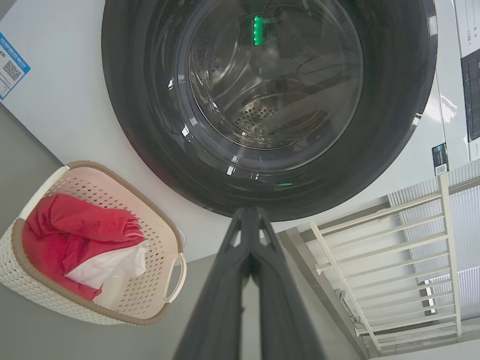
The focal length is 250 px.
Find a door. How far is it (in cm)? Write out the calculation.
Pixel: (139, 100)
Edges: (114, 111), (423, 111)
Span in the image = 423 - 114 = 309 px
True span ≈ 47.1 cm
Distance = focal length × true span / span in the image = 250 × 47.1 / 309 = 38.1 cm
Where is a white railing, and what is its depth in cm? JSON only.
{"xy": [387, 246], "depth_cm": 137.1}
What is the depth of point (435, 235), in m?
1.273
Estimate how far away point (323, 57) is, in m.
0.360
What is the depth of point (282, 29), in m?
0.359
